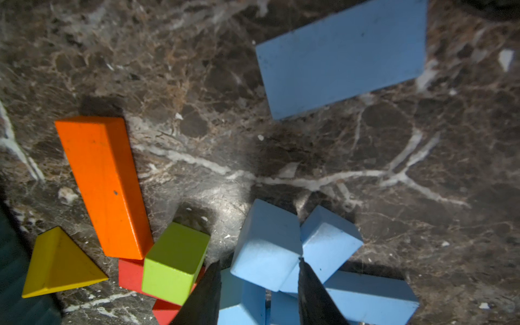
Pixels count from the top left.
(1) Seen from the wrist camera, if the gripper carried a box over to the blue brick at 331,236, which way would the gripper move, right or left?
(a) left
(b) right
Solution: b
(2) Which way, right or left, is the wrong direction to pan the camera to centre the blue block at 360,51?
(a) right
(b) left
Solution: b
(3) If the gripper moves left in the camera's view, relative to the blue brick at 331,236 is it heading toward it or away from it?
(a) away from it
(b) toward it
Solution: a
